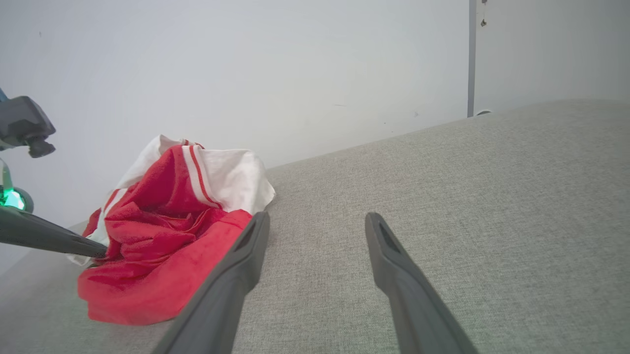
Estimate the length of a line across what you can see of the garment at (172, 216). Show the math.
Real size ≈ 18.7 cm
Edge pixels: (90, 318), (228, 150)
Size in the image = √((228 − 90)² + (318 − 150)²) = 217 px
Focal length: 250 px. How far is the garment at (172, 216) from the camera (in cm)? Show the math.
Distance = focal length × real size ÷ size in the image = 250 × 18.7 ÷ 217 = 21.5 cm
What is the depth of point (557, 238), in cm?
15.7
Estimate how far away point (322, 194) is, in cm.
26.8
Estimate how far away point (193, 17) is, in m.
0.441
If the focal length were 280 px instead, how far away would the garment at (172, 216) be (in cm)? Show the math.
Distance = focal length × real size ÷ size in the image = 280 × 18.7 ÷ 217 = 24.1 cm
